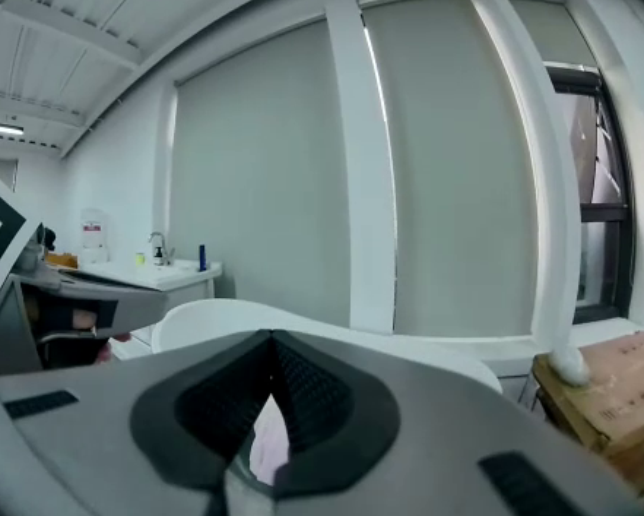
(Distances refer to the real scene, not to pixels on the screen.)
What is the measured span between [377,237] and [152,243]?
5.683 ft

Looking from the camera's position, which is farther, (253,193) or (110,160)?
(110,160)

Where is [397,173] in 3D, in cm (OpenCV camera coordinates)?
(41.4, -43.2, 112.0)

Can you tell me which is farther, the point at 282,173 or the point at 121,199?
the point at 121,199

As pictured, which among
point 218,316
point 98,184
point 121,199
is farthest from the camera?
point 98,184

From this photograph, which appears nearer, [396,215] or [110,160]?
[396,215]

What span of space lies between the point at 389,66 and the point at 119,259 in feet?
9.590

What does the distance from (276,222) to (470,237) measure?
1.082 metres

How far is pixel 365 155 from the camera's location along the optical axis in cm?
102.5

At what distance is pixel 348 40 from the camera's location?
0.950 metres

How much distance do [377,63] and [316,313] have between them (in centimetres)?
154.9

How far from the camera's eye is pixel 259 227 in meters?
1.379

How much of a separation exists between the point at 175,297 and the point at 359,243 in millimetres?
1002

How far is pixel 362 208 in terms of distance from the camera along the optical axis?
1059 millimetres

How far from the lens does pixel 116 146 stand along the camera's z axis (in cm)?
165.3

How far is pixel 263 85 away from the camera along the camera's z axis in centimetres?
124.5

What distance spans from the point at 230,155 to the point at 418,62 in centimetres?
138.4

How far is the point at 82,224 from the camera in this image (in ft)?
5.007

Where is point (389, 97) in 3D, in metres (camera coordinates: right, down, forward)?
(0.422, -0.879, 1.063)

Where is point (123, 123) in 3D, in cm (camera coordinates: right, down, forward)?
(-223.3, -151.1, 158.2)

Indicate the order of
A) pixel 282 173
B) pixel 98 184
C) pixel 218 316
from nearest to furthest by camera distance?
pixel 218 316 < pixel 282 173 < pixel 98 184

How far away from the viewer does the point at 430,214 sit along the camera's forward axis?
3.635 feet

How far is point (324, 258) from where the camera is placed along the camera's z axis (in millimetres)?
1282
